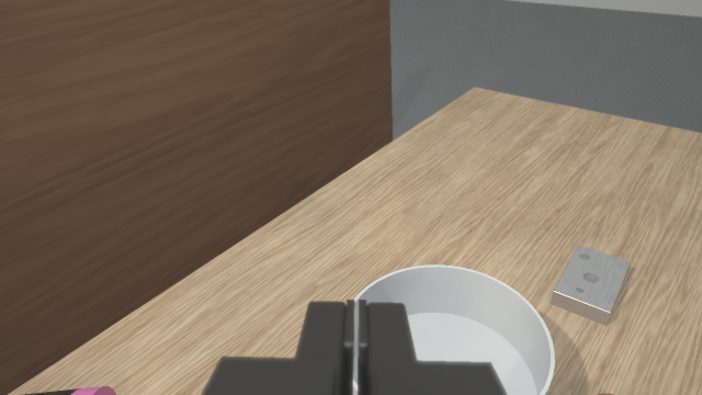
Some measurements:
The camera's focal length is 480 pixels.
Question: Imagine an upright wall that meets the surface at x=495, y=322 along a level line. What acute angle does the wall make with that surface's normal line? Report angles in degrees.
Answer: about 89 degrees

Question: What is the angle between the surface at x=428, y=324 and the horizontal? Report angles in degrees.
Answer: about 0 degrees

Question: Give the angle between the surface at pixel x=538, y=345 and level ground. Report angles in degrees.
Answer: about 90 degrees

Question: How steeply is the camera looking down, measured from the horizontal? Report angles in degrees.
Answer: about 34 degrees

